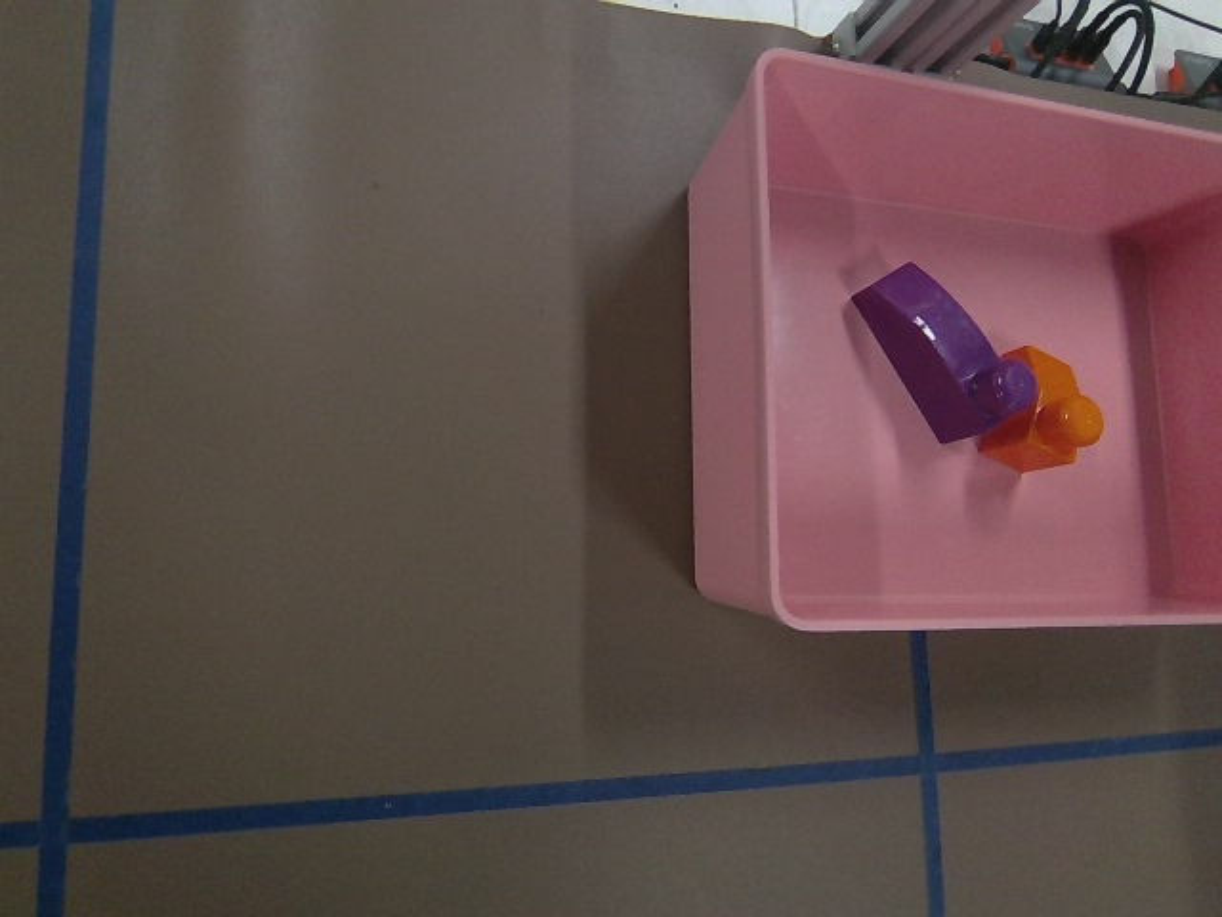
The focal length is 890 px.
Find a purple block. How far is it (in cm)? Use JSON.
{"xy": [965, 390], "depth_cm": 44.4}
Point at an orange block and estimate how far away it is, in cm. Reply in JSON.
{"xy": [1041, 438], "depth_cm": 45.0}
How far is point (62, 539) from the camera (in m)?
0.36
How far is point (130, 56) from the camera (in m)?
0.39
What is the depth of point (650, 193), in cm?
45.4
